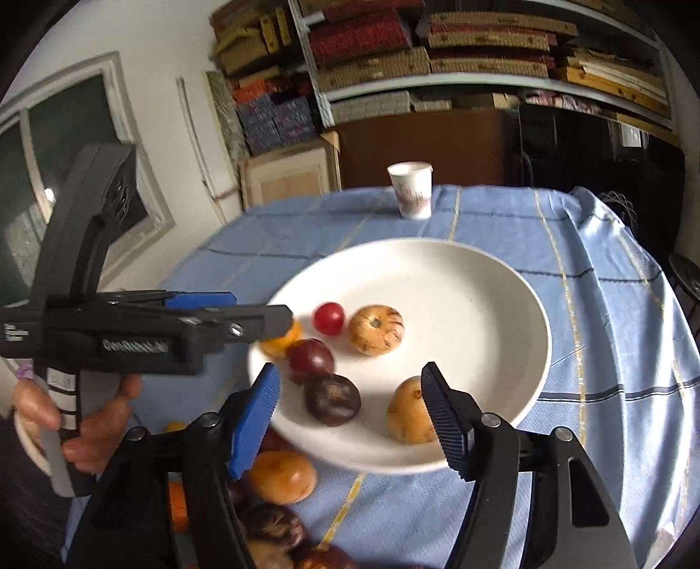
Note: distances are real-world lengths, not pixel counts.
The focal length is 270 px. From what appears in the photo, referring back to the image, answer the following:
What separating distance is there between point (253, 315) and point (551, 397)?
219 mm

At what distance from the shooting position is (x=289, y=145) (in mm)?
1327

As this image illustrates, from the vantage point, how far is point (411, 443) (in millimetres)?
145

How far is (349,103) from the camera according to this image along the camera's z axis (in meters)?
1.066

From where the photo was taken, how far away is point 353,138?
1.140 metres

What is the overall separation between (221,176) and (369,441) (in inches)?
64.85

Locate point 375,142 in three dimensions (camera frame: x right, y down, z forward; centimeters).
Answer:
(11.1, -73.0, 111.1)

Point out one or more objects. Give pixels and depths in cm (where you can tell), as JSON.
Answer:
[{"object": "paper cup", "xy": [411, 188], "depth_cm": 39.2}, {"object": "orange fruit", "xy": [285, 340]}, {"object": "dark purple fruit", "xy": [333, 399], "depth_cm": 17.4}, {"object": "white plate", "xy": [481, 285], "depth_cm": 25.1}]

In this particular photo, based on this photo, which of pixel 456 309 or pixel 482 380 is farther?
pixel 456 309

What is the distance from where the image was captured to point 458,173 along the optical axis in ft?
3.420

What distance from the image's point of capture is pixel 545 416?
0.149m

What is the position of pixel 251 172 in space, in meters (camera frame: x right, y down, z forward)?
(-0.588, -0.741, 1.378)

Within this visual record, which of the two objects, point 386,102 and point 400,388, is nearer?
point 400,388

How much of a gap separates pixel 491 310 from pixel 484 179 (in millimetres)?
1047

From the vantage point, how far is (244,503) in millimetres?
141

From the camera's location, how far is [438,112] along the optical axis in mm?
916

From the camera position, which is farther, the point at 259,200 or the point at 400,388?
the point at 259,200

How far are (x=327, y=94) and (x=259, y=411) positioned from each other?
4.623ft
